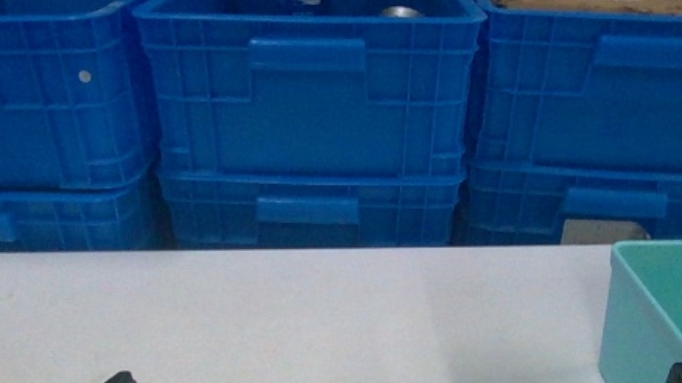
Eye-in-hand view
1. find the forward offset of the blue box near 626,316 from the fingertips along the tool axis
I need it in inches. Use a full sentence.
Only counting the approach direction, the blue box near 626,316 is forward of the fingertip plane by 9.8 in.
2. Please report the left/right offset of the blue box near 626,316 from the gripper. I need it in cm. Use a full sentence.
Compared with the fingertips, the blue box near 626,316 sits off to the side by 17.2 cm right.
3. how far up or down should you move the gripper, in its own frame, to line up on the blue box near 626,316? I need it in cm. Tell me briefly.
Shift 18.0 cm down.
